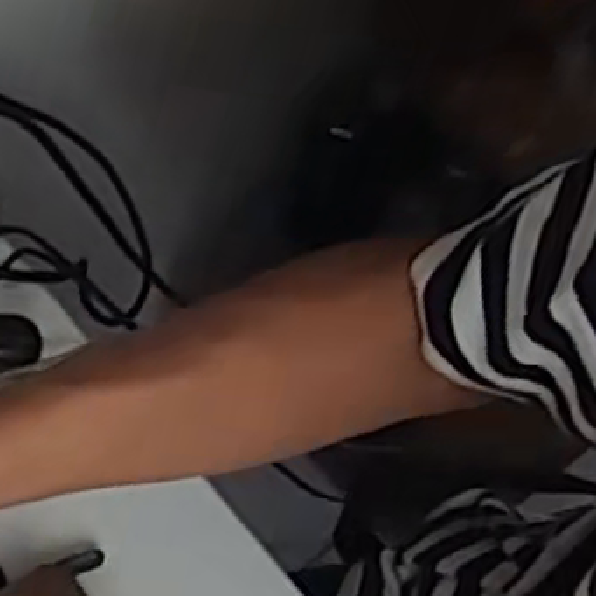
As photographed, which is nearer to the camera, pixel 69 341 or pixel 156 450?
pixel 156 450

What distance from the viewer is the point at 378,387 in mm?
489

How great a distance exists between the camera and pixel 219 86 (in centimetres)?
118.4

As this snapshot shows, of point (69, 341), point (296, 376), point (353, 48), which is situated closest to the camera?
point (296, 376)

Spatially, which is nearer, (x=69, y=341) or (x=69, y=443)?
(x=69, y=443)

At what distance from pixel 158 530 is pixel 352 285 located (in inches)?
6.62

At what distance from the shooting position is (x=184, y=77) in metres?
1.177

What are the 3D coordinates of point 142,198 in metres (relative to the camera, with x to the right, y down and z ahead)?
(-0.158, -0.100, 1.266)

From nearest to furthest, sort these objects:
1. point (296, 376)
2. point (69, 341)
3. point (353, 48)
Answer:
point (296, 376) < point (69, 341) < point (353, 48)

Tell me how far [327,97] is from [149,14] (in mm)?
187

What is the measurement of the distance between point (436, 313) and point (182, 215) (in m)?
0.843

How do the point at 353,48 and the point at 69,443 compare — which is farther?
the point at 353,48

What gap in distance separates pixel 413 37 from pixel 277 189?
21.3cm

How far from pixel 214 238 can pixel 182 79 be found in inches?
7.82

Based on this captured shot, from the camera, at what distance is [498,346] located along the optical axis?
17.73 inches

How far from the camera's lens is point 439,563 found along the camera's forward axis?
634 mm

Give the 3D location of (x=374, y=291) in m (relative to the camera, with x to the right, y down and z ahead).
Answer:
(0.028, -0.002, 0.477)

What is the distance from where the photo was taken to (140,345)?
1.480ft

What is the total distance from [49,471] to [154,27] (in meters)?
0.774

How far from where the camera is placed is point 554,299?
41.1 centimetres

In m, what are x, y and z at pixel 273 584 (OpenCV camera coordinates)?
(-0.011, 0.133, 0.570)

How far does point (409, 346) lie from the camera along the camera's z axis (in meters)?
0.487

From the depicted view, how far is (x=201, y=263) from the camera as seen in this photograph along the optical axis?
1332mm
